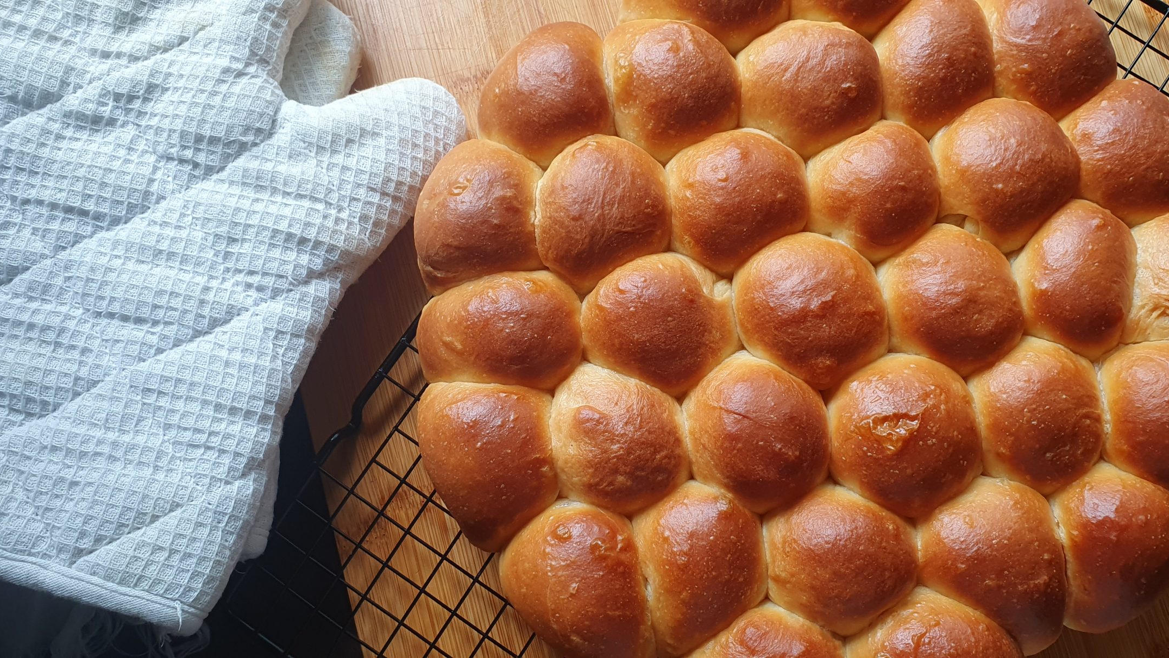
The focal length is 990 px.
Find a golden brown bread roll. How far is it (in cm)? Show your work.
Location: (998, 559)
Opposite edges: (955, 497), (1055, 639)
Size in the image = sqrt((1055 - 955)^2 + (639 - 497)^2) = 174 px
Actual size ≈ 5.3 cm
Depth = focal length * actual size / size in the image = 990 * 5.3 / 174 = 30.2 cm
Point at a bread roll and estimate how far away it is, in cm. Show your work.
Location: (1119, 545)
Opposite edges: (1101, 632), (1133, 476)
Size in the image = sqrt((1133 - 1101)^2 + (632 - 476)^2) = 159 px
Actual size ≈ 4.9 cm
Depth = focal length * actual size / size in the image = 990 * 4.9 / 159 = 30.5 cm
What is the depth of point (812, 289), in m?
0.300
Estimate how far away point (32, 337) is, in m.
0.317
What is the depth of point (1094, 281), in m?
0.310
